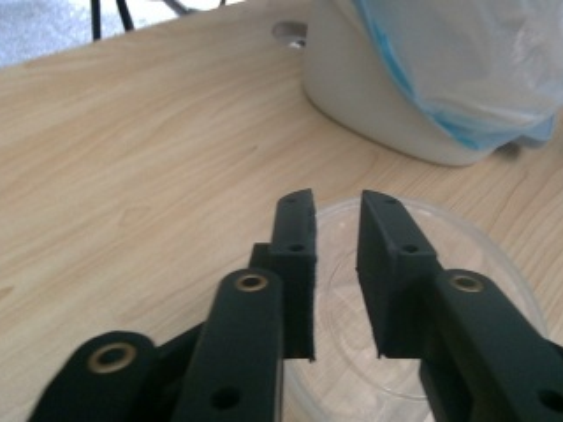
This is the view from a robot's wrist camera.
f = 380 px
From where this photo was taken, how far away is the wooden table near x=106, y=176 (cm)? 26.1
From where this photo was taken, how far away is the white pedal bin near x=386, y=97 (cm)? 26.9
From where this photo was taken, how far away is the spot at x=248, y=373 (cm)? 5.2
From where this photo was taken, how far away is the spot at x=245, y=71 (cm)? 34.8
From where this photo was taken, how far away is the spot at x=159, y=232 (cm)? 23.9
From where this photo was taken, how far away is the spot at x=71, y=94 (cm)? 30.6
